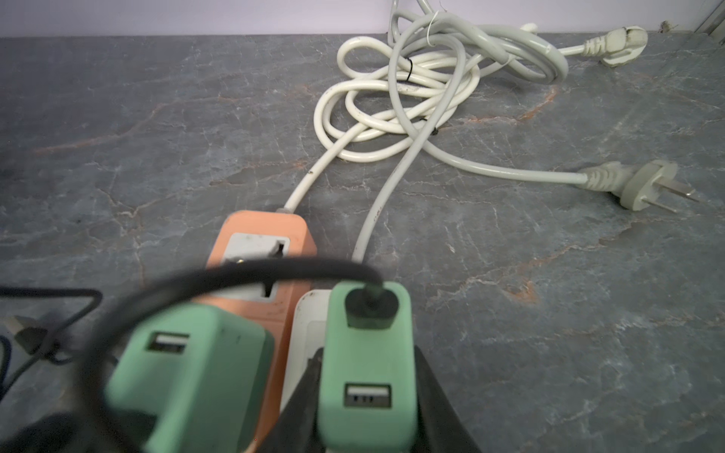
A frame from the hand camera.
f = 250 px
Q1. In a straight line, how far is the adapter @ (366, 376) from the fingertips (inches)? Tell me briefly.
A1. Straight-line range from the fingertips to the adapter @ (366, 376): 1.2 inches.

